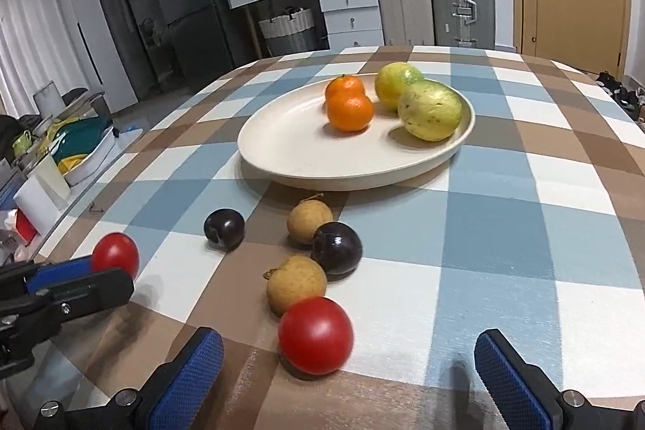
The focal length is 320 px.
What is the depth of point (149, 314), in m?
0.174
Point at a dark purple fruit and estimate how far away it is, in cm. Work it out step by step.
Location: (334, 245)
Opposite edges: (317, 229), (355, 267)
Size in pixels = √((355 − 317)² + (267 − 229)²) = 54 px
True size ≈ 2.9 cm
Distance from the camera = focal length × true size ÷ size in pixels = 320 × 2.9 ÷ 54 = 17.2 cm
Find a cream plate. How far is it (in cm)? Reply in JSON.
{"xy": [289, 139], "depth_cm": 28.6}
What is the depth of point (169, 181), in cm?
28.4
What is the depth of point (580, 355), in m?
0.121
